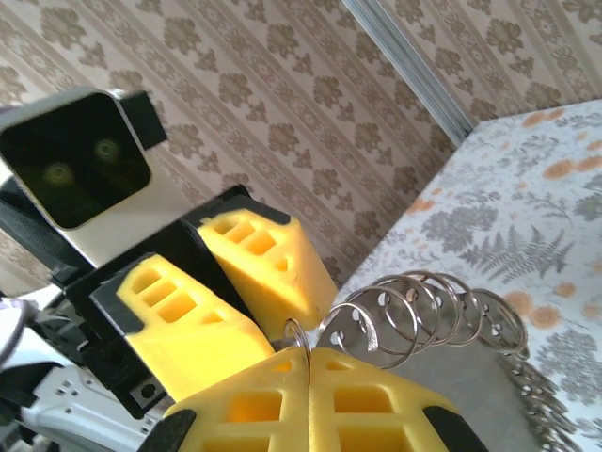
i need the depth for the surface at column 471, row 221 about 61 cm
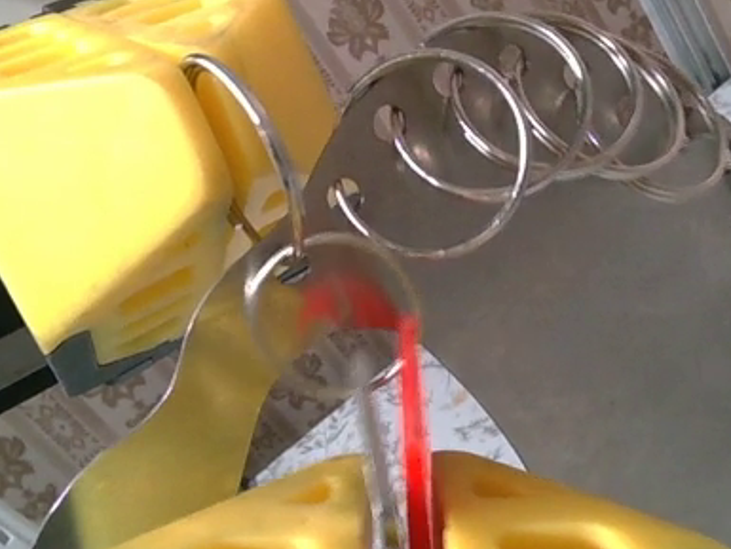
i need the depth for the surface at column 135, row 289 about 9 cm
